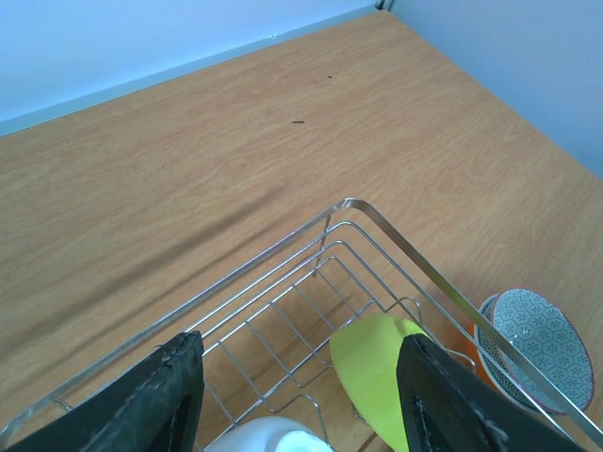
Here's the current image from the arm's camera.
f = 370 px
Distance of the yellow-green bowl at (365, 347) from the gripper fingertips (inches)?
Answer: 7.0 inches, roughly.
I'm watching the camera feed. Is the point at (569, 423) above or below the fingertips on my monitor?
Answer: In the image, the point at (569, 423) is below the fingertips.
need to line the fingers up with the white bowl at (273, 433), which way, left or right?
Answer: Should be left.
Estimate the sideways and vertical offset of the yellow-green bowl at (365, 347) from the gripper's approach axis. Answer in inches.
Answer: Aligning the claw with the yellow-green bowl at (365, 347) in the gripper's frame takes 1.7 inches right and 4.7 inches down.
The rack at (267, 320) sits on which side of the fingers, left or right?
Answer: I'm going with left.
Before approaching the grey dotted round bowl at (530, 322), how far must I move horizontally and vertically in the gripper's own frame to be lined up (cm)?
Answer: To line the gripper up with the grey dotted round bowl at (530, 322) in its own frame, it should move 24.4 centimeters right and 19.4 centimeters down.
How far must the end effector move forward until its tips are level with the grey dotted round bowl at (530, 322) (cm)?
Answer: Around 23.8 centimeters forward.
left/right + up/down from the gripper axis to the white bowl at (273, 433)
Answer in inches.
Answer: To line the gripper up with the white bowl at (273, 433) in its own frame, it should move 0.7 inches left and 5.5 inches down.
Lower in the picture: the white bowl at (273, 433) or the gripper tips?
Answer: In the picture, the white bowl at (273, 433) appears lower than the gripper tips.
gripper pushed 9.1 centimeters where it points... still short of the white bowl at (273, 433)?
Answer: No.
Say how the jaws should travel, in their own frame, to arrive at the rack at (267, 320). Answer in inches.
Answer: The hand-frame displacement from the fingertips to the rack at (267, 320) is 1.4 inches left, 7.1 inches down and 8.8 inches forward.
